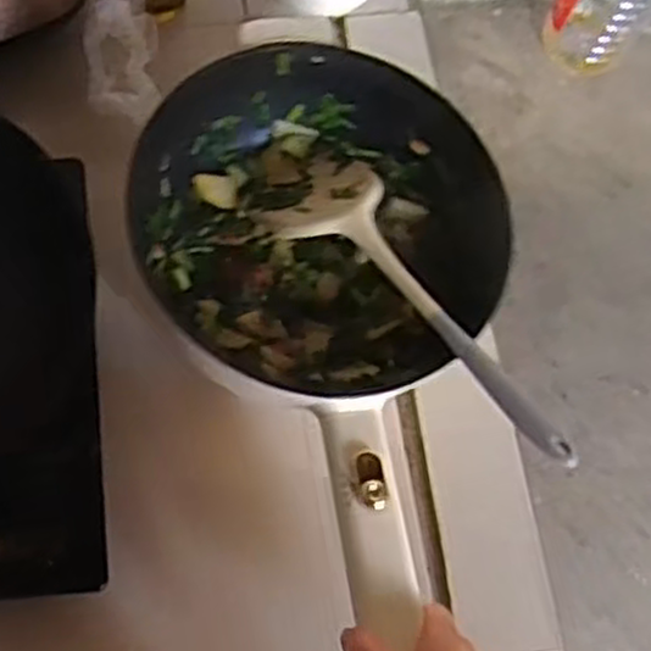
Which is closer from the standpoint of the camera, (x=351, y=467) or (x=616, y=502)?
(x=351, y=467)

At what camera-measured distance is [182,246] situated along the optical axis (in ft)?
2.304

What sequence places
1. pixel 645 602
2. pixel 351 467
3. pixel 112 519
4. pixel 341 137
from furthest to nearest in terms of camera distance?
1. pixel 645 602
2. pixel 341 137
3. pixel 112 519
4. pixel 351 467

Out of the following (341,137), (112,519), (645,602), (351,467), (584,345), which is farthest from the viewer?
(584,345)

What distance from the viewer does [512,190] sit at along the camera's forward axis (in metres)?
1.570

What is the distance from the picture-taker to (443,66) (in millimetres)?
1657

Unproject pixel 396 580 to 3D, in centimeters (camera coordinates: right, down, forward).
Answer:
(4.5, 16.5, 57.7)

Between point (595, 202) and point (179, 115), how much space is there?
3.685ft

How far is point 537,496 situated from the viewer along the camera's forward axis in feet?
4.548

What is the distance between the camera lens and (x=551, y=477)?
140.7cm

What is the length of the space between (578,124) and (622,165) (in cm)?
10.4

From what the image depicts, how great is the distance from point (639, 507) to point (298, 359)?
92.5 centimetres

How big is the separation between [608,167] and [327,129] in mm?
1068

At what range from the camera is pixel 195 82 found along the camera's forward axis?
2.234ft

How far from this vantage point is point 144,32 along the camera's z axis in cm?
79.5

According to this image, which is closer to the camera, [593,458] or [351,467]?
[351,467]

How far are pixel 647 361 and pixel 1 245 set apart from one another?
1.202m

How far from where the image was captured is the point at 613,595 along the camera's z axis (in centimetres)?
134.8

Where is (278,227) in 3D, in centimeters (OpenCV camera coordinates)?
(-3.9, -7.4, 70.6)

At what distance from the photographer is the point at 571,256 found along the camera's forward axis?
1.552 m

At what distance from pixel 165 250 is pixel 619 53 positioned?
130.8cm

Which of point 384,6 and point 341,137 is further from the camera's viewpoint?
point 384,6

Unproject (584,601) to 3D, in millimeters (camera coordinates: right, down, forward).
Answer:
(366, 401, 1330)
